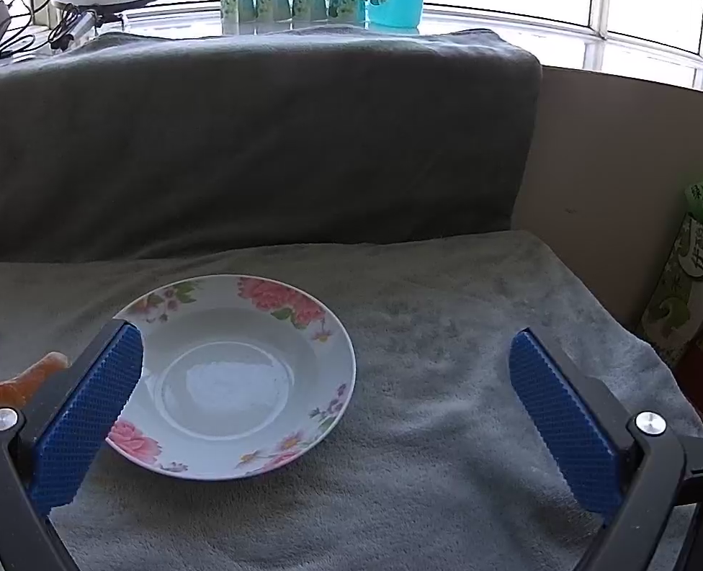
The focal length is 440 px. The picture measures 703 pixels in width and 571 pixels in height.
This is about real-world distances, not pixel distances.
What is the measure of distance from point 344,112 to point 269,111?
0.070 m

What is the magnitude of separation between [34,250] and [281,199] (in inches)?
11.41

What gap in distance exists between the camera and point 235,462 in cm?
23.0

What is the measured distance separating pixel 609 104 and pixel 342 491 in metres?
0.500

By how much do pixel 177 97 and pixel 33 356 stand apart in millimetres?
262

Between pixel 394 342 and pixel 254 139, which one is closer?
pixel 394 342

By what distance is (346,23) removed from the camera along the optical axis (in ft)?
2.197

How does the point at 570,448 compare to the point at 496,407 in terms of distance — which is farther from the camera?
the point at 496,407

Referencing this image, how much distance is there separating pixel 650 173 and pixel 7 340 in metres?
0.780

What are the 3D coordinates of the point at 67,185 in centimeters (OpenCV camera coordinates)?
(-28.6, -9.0, 37.4)

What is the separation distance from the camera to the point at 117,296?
0.356 m

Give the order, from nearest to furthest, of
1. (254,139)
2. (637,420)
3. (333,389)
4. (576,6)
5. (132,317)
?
1. (637,420)
2. (333,389)
3. (132,317)
4. (254,139)
5. (576,6)

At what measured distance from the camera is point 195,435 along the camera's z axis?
0.850 feet

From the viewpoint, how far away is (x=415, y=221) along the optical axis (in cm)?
47.1

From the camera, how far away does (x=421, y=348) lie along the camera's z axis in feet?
1.113

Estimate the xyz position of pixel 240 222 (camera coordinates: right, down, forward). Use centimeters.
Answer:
(-11.1, -6.3, 43.6)

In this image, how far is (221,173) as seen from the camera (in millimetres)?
403

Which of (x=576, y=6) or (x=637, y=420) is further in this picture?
(x=576, y=6)

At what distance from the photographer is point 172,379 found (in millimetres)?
294

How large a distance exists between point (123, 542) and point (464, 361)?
26.1 cm

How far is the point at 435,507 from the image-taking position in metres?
0.230

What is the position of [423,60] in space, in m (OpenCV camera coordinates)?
(0.071, -0.207, 0.374)

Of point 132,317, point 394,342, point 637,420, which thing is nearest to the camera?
point 637,420
